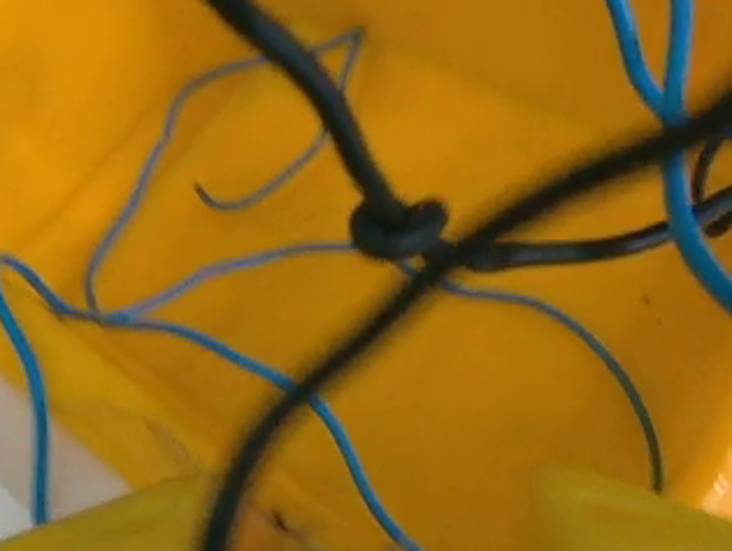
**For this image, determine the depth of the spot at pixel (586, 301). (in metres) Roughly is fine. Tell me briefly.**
Close to 0.19 m.

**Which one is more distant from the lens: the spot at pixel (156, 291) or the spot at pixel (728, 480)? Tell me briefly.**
The spot at pixel (156, 291) is the farther one.

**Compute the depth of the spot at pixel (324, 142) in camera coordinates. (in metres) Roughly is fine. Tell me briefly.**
The camera is 0.22 m from the spot at pixel (324, 142).

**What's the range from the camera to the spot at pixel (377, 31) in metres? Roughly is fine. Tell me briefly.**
0.22 m or so.

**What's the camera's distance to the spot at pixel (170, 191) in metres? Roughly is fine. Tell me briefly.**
Around 0.23 m.

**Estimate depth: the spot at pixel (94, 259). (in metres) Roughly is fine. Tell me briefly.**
0.22 m from the camera.

